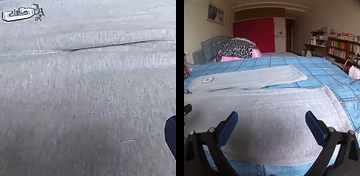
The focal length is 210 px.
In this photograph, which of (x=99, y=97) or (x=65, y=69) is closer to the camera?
(x=99, y=97)

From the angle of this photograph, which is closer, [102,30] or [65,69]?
[65,69]

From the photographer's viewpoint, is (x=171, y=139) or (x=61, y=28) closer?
(x=171, y=139)

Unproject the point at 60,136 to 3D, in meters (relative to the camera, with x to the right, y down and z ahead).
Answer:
(-0.024, 0.043, 0.179)

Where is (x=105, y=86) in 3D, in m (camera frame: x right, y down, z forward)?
(0.018, -0.001, 0.221)

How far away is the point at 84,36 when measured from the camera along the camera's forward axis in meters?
0.280

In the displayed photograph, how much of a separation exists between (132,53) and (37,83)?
128mm

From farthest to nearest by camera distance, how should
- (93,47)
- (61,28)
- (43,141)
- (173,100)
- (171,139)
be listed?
(61,28) > (93,47) > (173,100) > (43,141) > (171,139)

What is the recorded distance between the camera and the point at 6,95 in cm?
20.4

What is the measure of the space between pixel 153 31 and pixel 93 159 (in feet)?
0.670

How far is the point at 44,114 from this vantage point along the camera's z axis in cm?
19.5

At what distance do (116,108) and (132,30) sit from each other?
5.37 inches

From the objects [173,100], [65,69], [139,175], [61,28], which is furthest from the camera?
[61,28]

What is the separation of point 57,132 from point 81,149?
2.8 centimetres

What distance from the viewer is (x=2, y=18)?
0.357 metres

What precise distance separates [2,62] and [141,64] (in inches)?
6.83

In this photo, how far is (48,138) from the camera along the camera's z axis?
0.582ft

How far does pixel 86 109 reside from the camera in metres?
0.200

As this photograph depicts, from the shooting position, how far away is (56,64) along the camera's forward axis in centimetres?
24.8

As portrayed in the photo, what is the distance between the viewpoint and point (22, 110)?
19.6 cm

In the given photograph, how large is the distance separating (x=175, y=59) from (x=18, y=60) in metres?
0.202

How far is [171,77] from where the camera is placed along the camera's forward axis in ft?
0.741

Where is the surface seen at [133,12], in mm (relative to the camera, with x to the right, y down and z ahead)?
(91, -146, 382)
